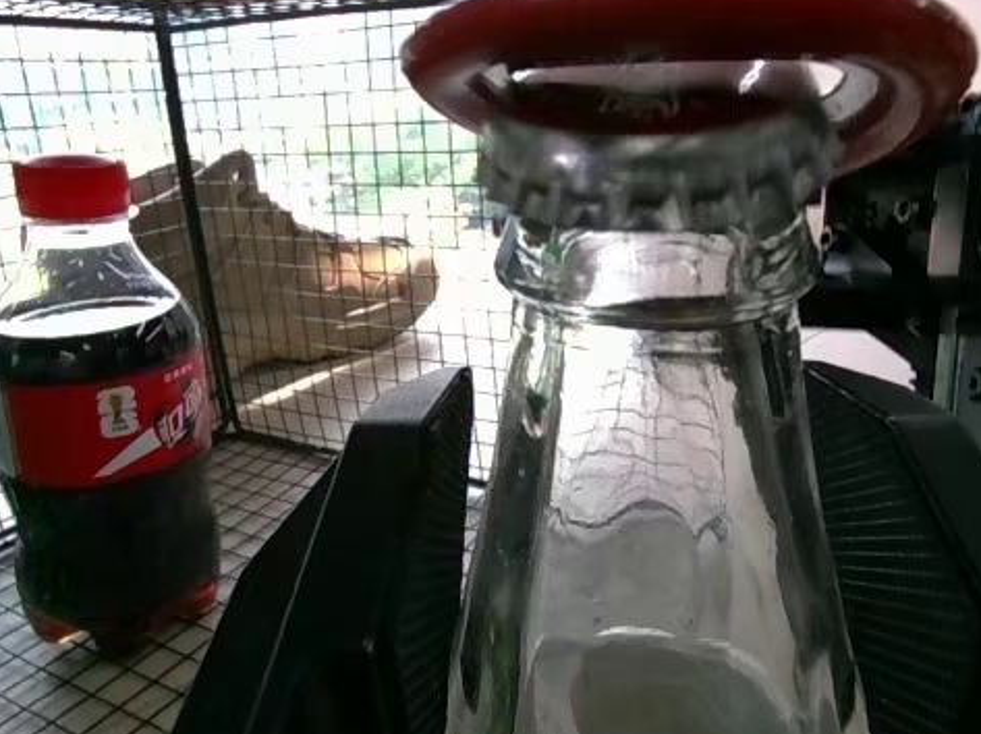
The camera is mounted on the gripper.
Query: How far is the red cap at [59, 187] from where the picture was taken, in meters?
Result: approximately 0.222 m
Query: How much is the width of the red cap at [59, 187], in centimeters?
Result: approximately 1.9 cm
